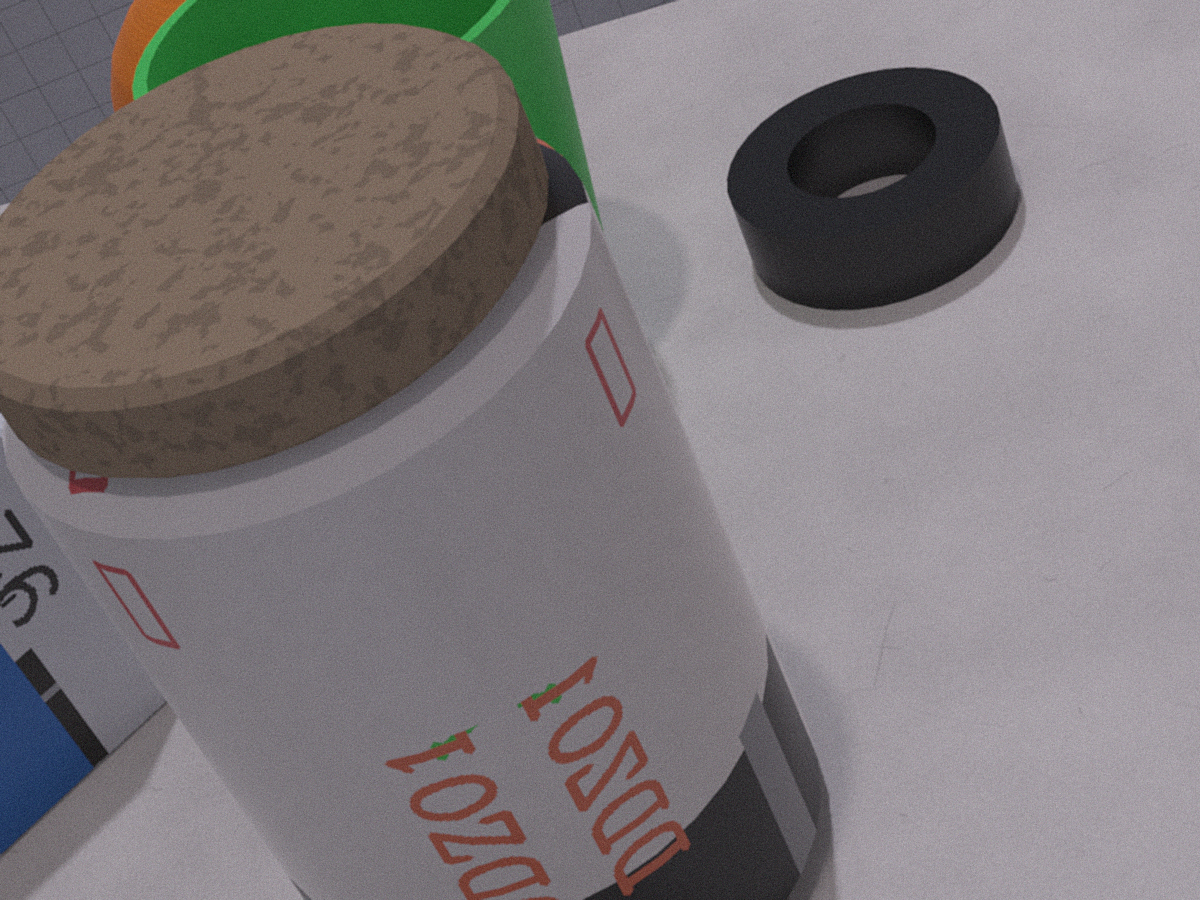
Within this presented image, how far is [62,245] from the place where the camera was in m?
0.281

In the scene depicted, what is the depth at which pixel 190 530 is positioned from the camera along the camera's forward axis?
260 mm

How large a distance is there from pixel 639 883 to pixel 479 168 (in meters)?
0.110

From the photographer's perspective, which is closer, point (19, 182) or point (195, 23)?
point (195, 23)

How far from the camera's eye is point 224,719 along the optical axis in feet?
0.946

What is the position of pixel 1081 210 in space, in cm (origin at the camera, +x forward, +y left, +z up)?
(44.5, -9.9, 4.9)

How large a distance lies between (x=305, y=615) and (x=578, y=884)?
2.55 inches

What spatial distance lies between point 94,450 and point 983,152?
234 millimetres

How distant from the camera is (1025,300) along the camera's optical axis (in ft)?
1.409

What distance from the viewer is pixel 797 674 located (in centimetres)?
37.6

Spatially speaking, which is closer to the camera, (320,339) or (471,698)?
(320,339)

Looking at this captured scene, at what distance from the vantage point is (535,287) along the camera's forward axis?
26.8 centimetres

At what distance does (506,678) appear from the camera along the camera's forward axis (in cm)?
28.0

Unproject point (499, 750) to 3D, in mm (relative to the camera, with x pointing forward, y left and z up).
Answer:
(286, 13, -40)

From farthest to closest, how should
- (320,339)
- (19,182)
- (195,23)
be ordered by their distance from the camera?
(19,182), (195,23), (320,339)

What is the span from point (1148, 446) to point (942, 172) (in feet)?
0.260

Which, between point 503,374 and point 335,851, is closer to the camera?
point 503,374

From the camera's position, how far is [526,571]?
0.898ft

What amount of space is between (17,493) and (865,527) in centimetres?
15.4

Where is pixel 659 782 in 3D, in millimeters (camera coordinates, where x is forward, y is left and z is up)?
(304, -8, -47)

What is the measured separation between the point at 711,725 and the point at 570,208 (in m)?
0.079

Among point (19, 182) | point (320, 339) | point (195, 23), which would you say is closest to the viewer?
point (320, 339)

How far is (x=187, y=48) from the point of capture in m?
0.439
